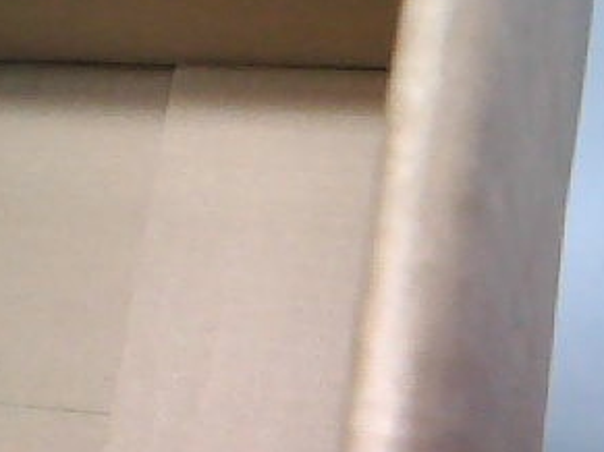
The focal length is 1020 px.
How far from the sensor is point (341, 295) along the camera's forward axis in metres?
0.331

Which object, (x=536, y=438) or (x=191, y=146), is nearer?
(x=536, y=438)

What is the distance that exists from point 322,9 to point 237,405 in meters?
0.123

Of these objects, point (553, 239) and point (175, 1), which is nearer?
point (553, 239)

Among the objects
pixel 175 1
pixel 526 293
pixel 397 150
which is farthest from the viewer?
pixel 175 1

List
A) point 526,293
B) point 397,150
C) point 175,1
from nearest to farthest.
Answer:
point 397,150 < point 526,293 < point 175,1

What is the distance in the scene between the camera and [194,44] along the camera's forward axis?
333 millimetres

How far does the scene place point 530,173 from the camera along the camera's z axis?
0.482 feet

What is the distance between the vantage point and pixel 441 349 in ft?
0.356

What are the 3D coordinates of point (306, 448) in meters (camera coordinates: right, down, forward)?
(0.001, 0.068, 0.313)

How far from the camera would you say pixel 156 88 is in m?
0.364

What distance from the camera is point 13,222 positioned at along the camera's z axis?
36.4cm

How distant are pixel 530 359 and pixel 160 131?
23.1cm

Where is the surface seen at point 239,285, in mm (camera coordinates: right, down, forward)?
(-20, 20, 345)

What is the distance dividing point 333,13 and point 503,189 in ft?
0.636

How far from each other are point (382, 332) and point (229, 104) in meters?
0.257

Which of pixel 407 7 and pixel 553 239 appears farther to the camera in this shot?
pixel 553 239

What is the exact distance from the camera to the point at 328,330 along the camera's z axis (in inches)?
12.91

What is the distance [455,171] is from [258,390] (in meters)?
0.218

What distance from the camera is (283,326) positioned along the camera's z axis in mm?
335

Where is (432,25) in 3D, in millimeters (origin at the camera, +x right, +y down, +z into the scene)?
(15, -23, 120)

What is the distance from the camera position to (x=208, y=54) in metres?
0.339

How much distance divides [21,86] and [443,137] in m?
0.275
